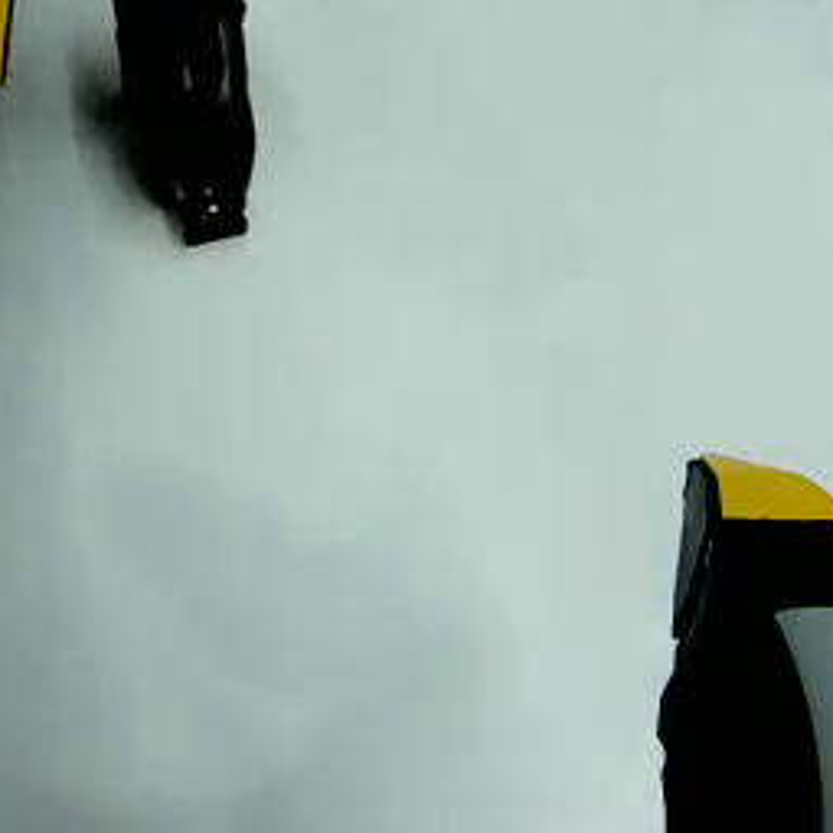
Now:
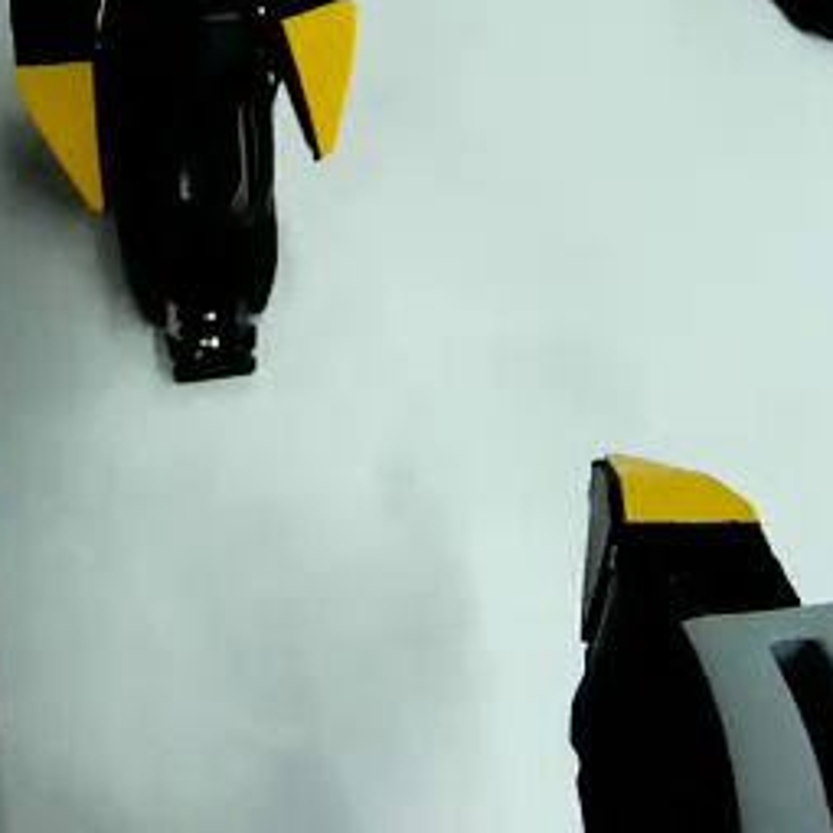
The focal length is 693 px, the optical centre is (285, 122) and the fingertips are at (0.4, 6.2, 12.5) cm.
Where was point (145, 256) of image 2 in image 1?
[150, 146]
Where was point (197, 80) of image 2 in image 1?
[192, 0]
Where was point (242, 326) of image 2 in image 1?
[234, 196]
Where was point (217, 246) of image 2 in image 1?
[211, 129]
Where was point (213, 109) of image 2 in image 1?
[203, 19]
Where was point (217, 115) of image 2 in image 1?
[205, 24]
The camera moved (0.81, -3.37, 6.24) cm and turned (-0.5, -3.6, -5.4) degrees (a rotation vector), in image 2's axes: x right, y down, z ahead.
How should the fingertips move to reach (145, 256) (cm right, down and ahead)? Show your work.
Same point in image 1: (150, 146)
Lens distortion: small
Without the rotation = (150, 146) rotated by (0.5, 3.6, 5.4) degrees = (193, 129)
Disparity in y = 129 - 256 = -127 px
Pixels from centre = 129 - 122 = 7 px
Depth = (focal length × move down - pixels from centre × move ahead) / disparity = (693 × (-3.37) - 7 × 6.24) / (-127) = (-2335.41 - 43.68) / (-127) = -2379.09 / (-127) = 18.7 cm
Right of the camera = (x - centre x) × depth / focal length = (145 - 285) × 18.7 / 693 = -3.8 cm
Down from the camera = (y - centre y) × depth / focal length = (256 - 122) × 18.7 / 693 = 3.6 cm
From the fingertips = (right, down, depth) - fingertips = (-3.8, 3.6, 18.7) - (0.4, 6.2, 12.5) = (-4.2, -2.6, 6.2) cm
If I closed now, would that point be between the fingertips? no
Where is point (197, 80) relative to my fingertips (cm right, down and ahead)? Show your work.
Same point in image 1: (192, 0)
Lens distortion: small
Without the rotation = (192, 0) rotated by (0.5, 3.6, 5.4) degrees = (248, -12)
Disparity in y = -12 - 80 = -92 px
Pixels from centre = -12 - 122 = -134 px
Depth = (focal length × move down - pixels from centre × move ahead) / disparity = (693 × (-3.37) - (-134) × 6.24) / (-92) = (-2335.41 - (-836.16)) / (-92) = -1499.25 / (-92) = 16.3 cm
Right of the camera = (x - centre x) × depth / focal length = (197 - 285) × 16.3 / 693 = -2.1 cm
Down from the camera = (y - centre y) × depth / focal length = (80 - 122) × 16.3 / 693 = -1.0 cm
From the fingertips = (right, down, depth) - fingertips = (-2.1, -1.0, 16.3) - (0.4, 6.2, 12.5) = (-2.5, -7.2, 3.8) cm
If I closed now, would that point be between the fingertips? no
